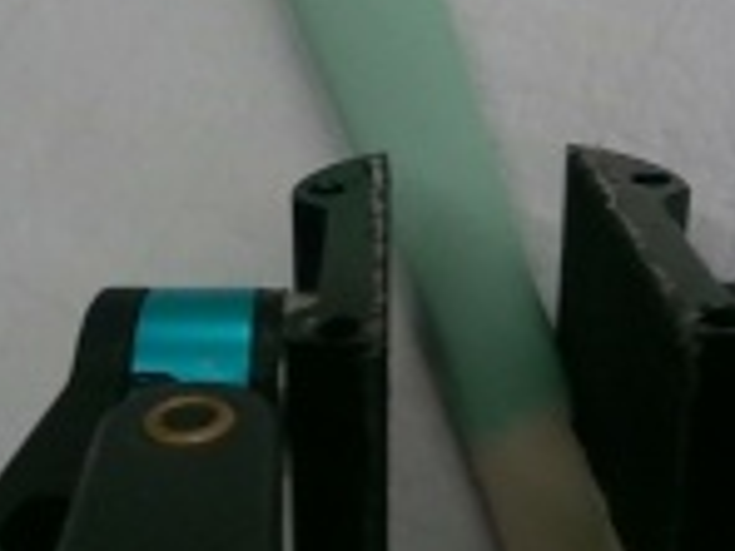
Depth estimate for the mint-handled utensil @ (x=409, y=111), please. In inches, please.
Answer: Looks like 4.2 inches.
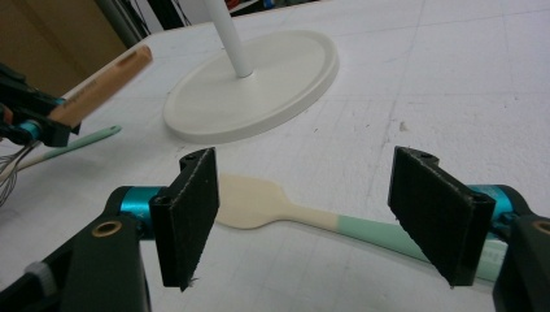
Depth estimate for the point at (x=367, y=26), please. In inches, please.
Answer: Looks like 13.3 inches.
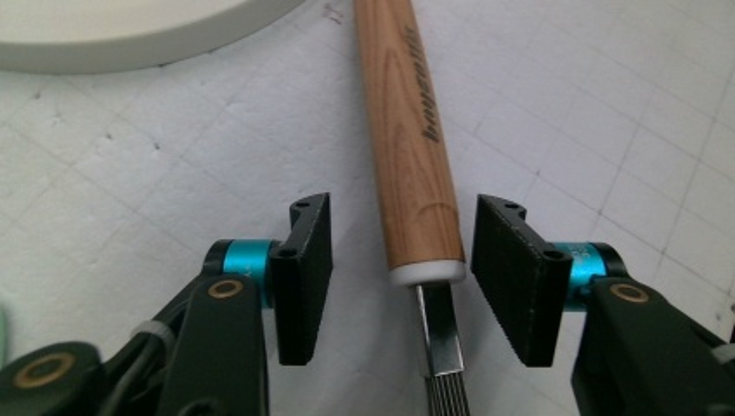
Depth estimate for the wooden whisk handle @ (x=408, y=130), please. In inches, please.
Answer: Looks like 3.9 inches.
